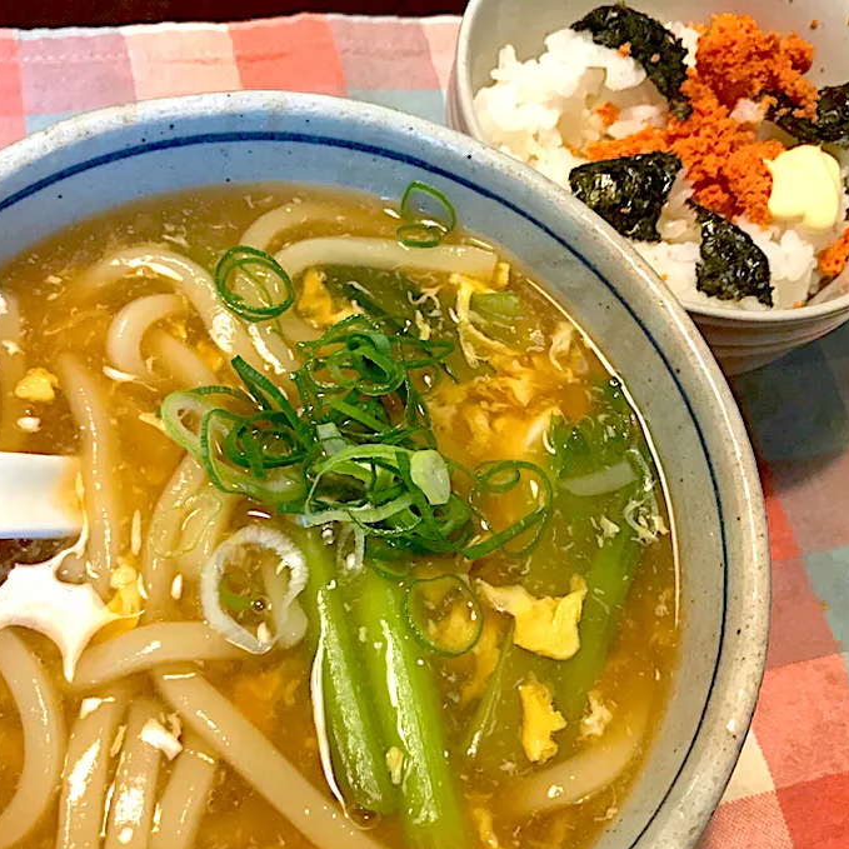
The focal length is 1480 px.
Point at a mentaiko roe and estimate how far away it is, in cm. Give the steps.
Location: (713, 123)
Edges: (695, 200), (773, 33)
Size in the image = √((773 - 695)² + (200 - 33)²) = 184 px
Physical size ≈ 5.2 cm
Distance = focal length × physical size / size in the image = 1480 × 5.2 / 184 = 41.8 cm
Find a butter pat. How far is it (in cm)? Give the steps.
Location: (805, 188)
Edges: (793, 148), (820, 233)
Size in the image = √((820 - 793)² + (233 - 148)²) = 89 px
Physical size ≈ 2.4 cm
Distance = focal length × physical size / size in the image = 1480 × 2.4 / 89 = 39.9 cm
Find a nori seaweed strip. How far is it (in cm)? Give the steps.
Location: (628, 190)
Edges: (570, 189), (669, 191)
Size in the image = √((669 - 570)² + (191 - 189)²) = 99 px
Physical size ≈ 2.6 cm
Distance = focal length × physical size / size in the image = 1480 × 2.6 / 99 = 38.9 cm
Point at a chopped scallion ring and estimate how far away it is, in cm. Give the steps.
Location: (424, 216)
Edges: (420, 246), (429, 185)
Size in the image = √((429 - 420)² + (246 - 185)²) = 62 px
Physical size ≈ 1.4 cm
Distance = focal length × physical size / size in the image = 1480 × 1.4 / 62 = 33.4 cm
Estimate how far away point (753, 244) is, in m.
0.395
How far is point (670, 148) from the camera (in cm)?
41.1
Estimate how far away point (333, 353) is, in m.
0.322
